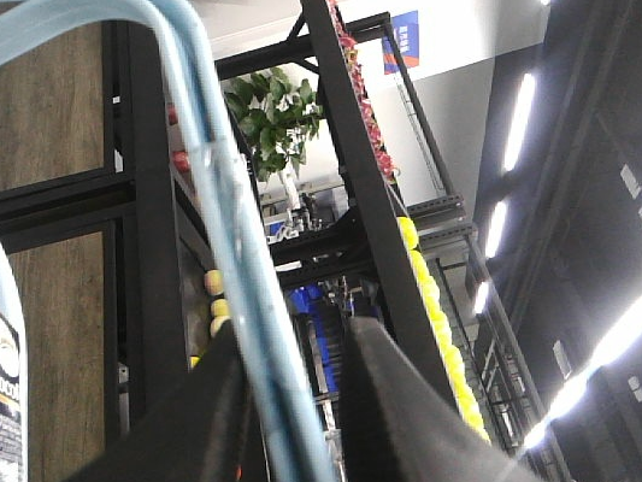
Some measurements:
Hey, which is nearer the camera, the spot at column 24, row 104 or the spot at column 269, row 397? the spot at column 269, row 397
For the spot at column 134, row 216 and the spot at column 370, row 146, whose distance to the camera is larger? the spot at column 370, row 146
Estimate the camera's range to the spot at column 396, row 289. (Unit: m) 1.79 m
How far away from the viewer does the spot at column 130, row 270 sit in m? 1.54 m
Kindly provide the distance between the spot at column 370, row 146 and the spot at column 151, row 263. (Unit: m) 0.82 m
